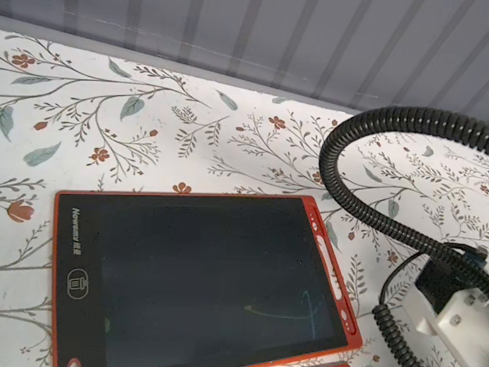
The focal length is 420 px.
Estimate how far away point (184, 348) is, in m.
0.288
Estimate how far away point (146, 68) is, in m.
0.422
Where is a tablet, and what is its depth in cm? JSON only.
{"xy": [198, 284], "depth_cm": 31.8}
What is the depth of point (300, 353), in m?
0.321
